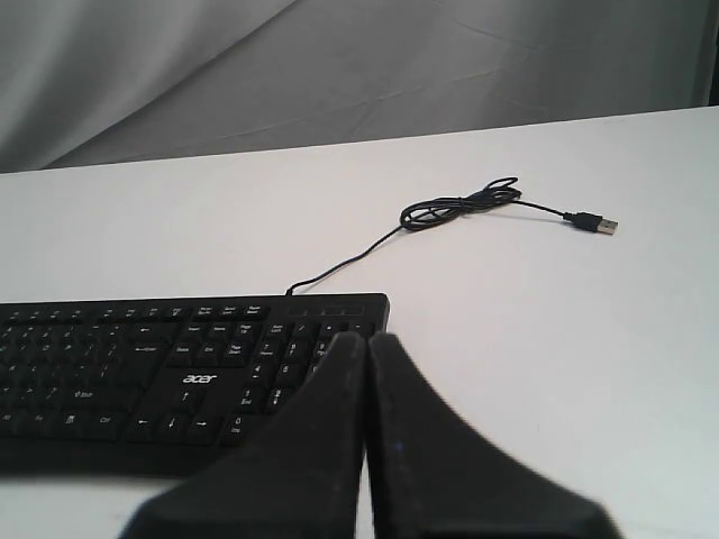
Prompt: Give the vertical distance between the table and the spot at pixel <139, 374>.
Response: 2.0 centimetres

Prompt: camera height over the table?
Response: 26.5 centimetres

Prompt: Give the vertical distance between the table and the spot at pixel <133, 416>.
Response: 1.8 centimetres

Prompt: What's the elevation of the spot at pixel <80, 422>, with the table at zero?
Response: 1.9 centimetres

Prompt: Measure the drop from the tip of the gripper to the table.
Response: 17.3 centimetres

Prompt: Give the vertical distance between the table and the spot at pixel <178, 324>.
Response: 1.9 centimetres

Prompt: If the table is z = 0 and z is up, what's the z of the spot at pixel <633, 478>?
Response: 0.0 centimetres

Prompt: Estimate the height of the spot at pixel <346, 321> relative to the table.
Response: 2.2 centimetres

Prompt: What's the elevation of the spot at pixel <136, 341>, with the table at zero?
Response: 2.0 centimetres

